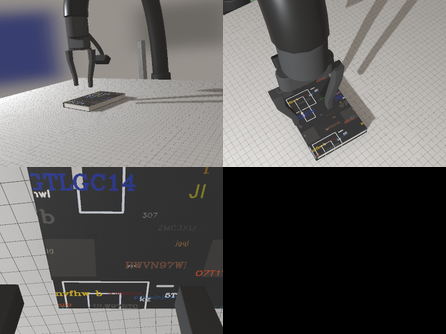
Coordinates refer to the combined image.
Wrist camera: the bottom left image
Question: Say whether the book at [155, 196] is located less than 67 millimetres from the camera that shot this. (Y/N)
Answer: N.

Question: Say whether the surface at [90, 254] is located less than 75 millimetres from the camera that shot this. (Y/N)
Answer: N.

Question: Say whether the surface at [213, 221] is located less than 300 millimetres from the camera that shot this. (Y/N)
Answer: Y.

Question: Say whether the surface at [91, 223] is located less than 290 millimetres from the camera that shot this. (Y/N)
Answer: Y.

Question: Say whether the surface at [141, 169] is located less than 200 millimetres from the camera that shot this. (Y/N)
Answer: Y.

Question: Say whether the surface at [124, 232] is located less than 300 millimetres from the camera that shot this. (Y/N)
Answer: Y.

